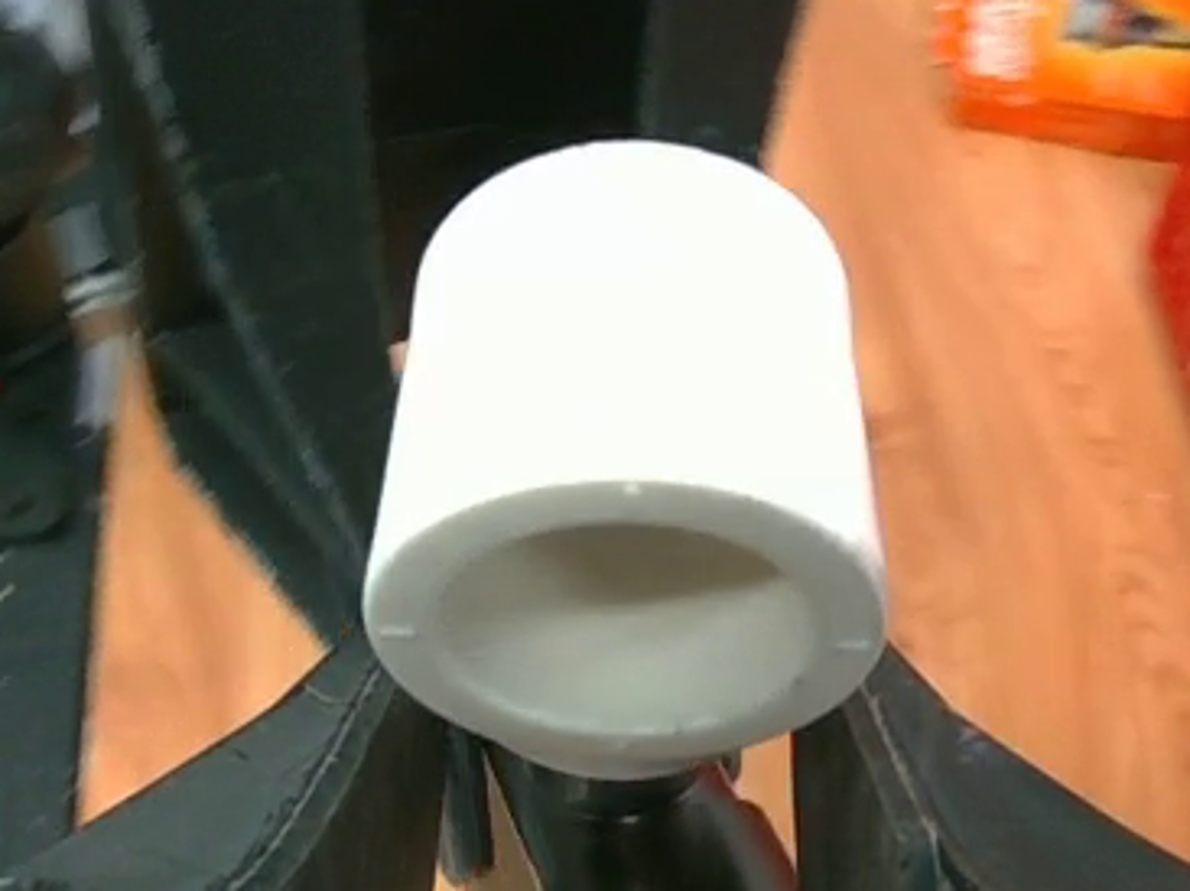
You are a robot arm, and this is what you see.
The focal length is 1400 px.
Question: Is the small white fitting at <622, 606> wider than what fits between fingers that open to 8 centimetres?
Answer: no

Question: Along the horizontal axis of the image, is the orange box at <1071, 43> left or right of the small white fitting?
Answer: right

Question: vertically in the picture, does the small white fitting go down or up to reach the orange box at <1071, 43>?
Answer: up

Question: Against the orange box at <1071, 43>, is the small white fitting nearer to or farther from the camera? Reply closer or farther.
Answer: closer

